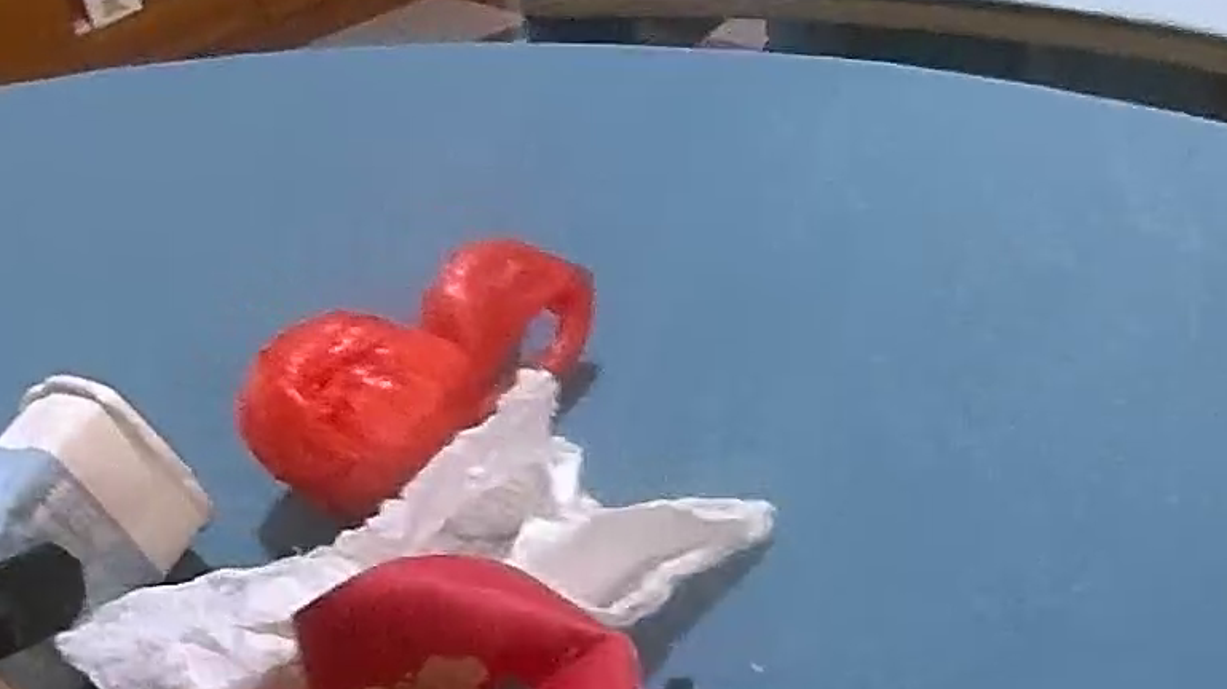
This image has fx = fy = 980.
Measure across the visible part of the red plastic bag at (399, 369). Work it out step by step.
Real size ≈ 9.0 cm
Edges: (264, 465), (558, 257)
Size in pixels = √((558 − 264)² + (465 − 257)²) = 360 px
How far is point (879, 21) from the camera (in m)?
0.485
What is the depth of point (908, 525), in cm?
20.2
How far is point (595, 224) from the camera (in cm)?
32.5
